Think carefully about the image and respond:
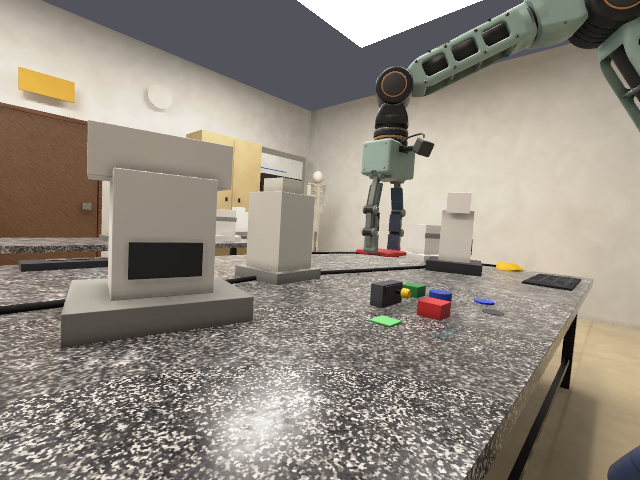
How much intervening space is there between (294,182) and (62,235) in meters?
4.187

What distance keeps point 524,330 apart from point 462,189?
4694 mm

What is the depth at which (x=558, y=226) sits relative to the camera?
14.278 ft

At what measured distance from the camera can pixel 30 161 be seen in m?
3.912

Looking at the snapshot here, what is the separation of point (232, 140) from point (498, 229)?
441.0 centimetres

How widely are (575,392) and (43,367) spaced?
9.502ft

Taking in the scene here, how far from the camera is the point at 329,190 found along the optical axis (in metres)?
7.153

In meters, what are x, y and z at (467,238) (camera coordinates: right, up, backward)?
(0.970, 0.010, -2.116)

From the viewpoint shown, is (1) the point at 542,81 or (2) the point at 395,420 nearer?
(2) the point at 395,420

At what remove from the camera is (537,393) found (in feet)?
7.097

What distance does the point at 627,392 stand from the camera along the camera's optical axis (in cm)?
225.3

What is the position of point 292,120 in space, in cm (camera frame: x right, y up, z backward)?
(-60.9, 264.8, -713.1)

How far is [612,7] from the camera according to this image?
1.588ft

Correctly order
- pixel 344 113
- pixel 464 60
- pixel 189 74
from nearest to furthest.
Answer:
1. pixel 464 60
2. pixel 189 74
3. pixel 344 113

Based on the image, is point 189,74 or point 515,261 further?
point 189,74

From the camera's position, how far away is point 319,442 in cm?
42.5

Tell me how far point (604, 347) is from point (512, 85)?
3.670 metres

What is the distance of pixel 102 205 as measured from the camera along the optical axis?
466.4 centimetres

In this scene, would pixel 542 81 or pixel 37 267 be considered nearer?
pixel 37 267

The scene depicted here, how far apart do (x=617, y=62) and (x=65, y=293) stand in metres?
1.511

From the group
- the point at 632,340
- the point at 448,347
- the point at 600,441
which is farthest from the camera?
the point at 632,340

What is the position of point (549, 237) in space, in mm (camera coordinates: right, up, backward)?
(3153, 34, -4421)

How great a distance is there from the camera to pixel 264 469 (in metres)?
0.374
